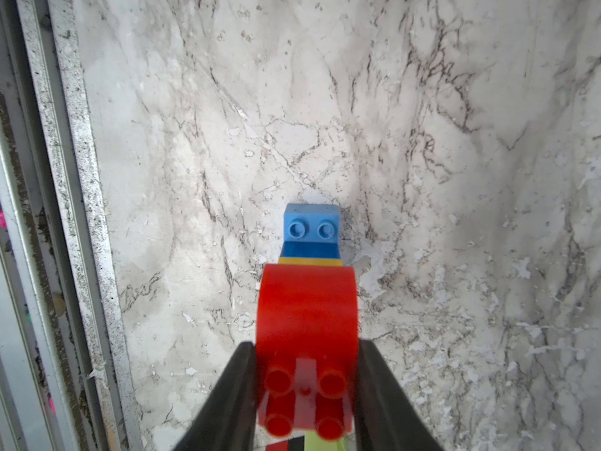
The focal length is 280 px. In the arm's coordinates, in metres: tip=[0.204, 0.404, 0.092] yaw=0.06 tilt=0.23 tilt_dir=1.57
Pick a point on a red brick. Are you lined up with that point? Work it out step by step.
Red brick: pixel (305, 307)
Going straight down, the gripper lands at: (300, 360)
Offset right in the picture: about 0.001 m
Offset up in the picture: about 0.024 m
Picture right, in the arm's axes = (cos(yaw), sin(yaw)) = (cos(0.06), sin(0.06)) = (0.998, 0.060)
Picture up, in the arm's axes = (-sin(yaw), cos(yaw)) = (-0.060, 0.998)
Move = offset right * picture right + offset up * picture up = 0.001 * (0.998, 0.060) + 0.024 * (-0.060, 0.998) = (0.000, 0.024) m
Goal = tip + move = (0.204, 0.404) + (0.000, 0.024) = (0.204, 0.428) m
Distance to move = sqrt(0.000^2 + 0.024^2) = 0.024 m
Lined up (within 0.02 m)? 0.024 >= 0.02, so no
